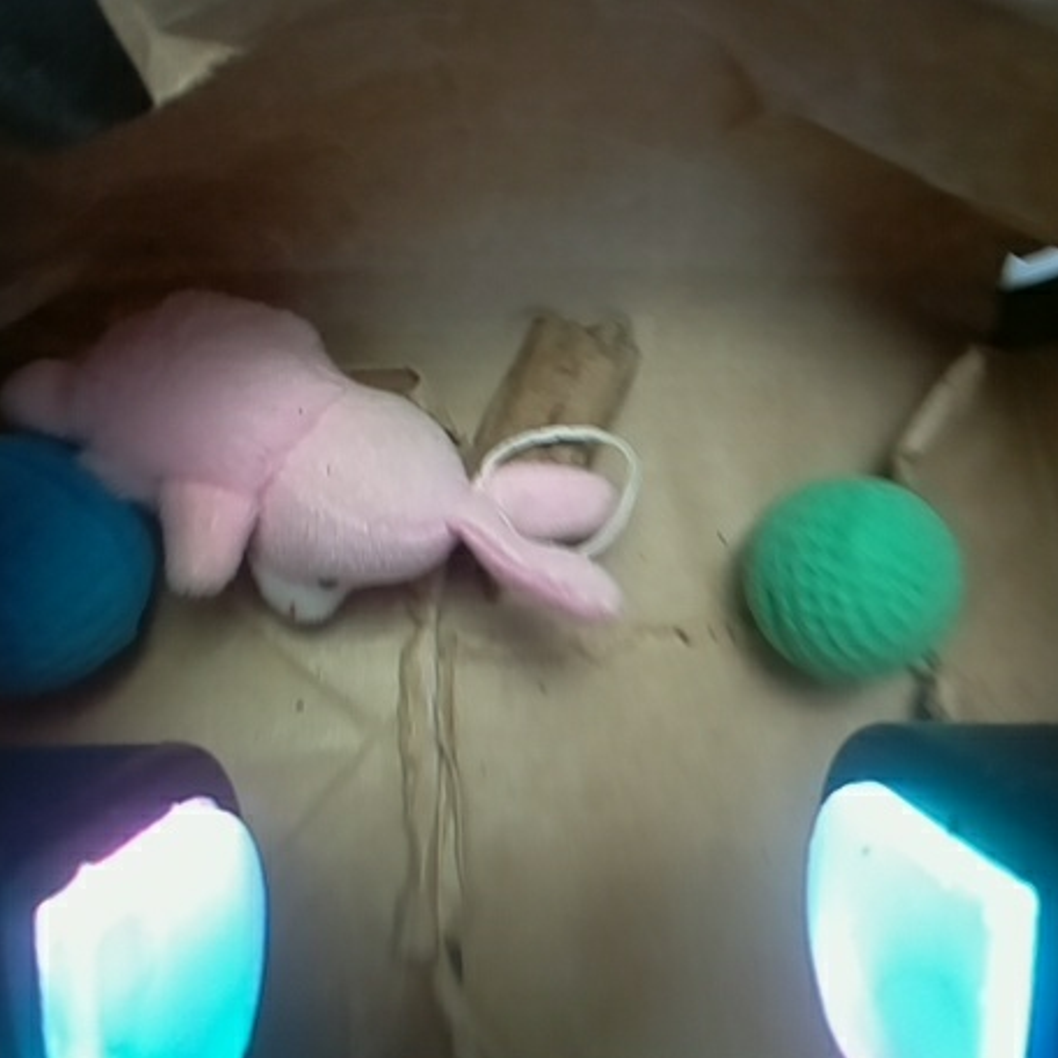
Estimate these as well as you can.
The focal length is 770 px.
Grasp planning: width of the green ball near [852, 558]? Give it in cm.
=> About 3.8 centimeters.
